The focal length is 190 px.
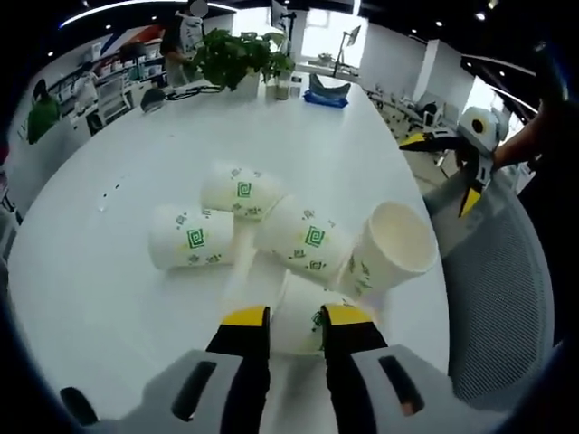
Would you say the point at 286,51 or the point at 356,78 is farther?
the point at 356,78

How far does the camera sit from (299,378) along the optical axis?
0.133 m

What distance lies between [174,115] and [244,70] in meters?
0.290

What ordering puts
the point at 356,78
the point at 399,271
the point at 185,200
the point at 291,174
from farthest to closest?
the point at 356,78 → the point at 291,174 → the point at 185,200 → the point at 399,271

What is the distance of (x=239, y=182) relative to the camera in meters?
0.205

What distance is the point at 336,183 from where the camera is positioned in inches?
12.81

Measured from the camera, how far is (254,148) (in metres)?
0.369

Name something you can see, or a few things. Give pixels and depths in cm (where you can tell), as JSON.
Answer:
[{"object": "potted green plant", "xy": [233, 56], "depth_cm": 42.6}, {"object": "grey mesh office chair", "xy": [493, 289]}, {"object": "large white bench", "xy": [109, 271]}]

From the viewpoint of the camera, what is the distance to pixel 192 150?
34.8cm

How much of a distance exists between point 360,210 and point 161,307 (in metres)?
0.303

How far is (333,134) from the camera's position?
46.6 centimetres

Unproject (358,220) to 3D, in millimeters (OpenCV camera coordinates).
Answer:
(96, 5, 274)

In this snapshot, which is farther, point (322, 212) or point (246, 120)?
point (246, 120)

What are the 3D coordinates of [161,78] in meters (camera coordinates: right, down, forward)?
(-3.477, -3.632, 3.099)

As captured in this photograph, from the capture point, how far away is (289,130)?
44.6 centimetres

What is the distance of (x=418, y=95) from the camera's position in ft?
10.874

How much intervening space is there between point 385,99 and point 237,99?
4.011 m

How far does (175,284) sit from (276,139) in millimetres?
349
